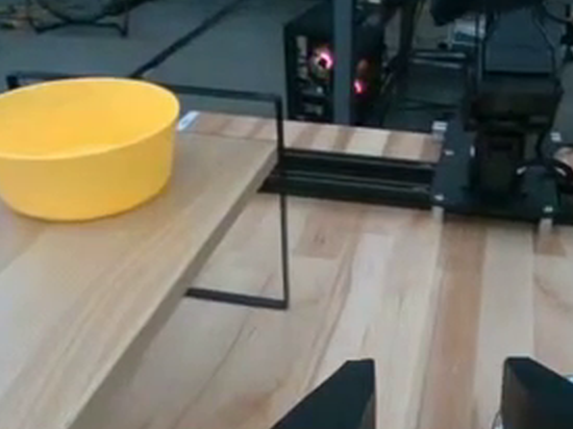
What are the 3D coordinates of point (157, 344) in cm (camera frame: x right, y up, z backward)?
(-9.7, -10.1, -52.9)

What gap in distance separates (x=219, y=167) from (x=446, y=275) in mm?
240

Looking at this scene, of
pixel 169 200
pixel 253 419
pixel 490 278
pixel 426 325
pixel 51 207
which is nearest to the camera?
pixel 51 207

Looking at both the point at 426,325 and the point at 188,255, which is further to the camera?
the point at 426,325

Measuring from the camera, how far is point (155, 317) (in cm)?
32.6

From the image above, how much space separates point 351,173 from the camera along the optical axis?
0.735 metres

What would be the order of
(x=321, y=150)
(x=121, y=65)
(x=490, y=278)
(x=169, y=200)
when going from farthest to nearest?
(x=121, y=65) > (x=321, y=150) > (x=490, y=278) > (x=169, y=200)

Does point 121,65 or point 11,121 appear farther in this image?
point 121,65

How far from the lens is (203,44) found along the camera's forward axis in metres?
4.018

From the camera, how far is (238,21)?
14.583ft

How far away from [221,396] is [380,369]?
0.115 m

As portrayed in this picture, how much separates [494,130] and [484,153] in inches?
1.01

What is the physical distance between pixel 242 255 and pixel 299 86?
216.2 centimetres

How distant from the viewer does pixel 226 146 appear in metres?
0.484

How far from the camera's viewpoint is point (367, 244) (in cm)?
63.6

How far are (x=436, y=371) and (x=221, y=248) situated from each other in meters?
0.246

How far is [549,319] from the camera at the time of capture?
1.715 ft

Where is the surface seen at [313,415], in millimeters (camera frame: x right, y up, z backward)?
(3, -25, -81)

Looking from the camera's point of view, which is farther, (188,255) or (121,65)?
(121,65)

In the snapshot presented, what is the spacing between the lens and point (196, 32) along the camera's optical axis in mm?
3865

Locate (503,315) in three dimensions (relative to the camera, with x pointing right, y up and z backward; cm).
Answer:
(17.8, -8.3, -53.2)

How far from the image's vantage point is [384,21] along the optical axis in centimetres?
296.4

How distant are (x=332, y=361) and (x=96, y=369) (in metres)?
0.241
